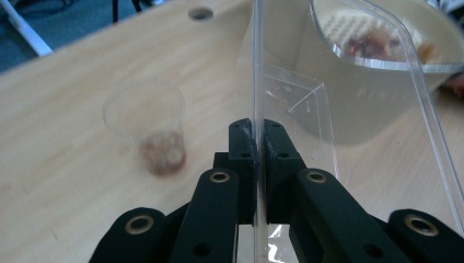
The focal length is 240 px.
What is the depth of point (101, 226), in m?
0.242
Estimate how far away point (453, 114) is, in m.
0.329
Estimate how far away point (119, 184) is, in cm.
26.8
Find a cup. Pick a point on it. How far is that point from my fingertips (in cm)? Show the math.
Where the fingertips would meet: pixel (252, 147), depth ~ 11.4 cm
Cup: pixel (143, 109), depth ~ 33.0 cm
Forward = object depth - fingertip depth = 33.0 - 11.4 = 21.6 cm
Right of the fingertips ~ -13.2 cm
Down from the fingertips ~ -3.9 cm
Straight-line distance = sqrt(forward**2 + right**2 + down**2) = sqrt(21.6**2 + (-13.2)**2 + (-3.9)**2) = 25.6 cm
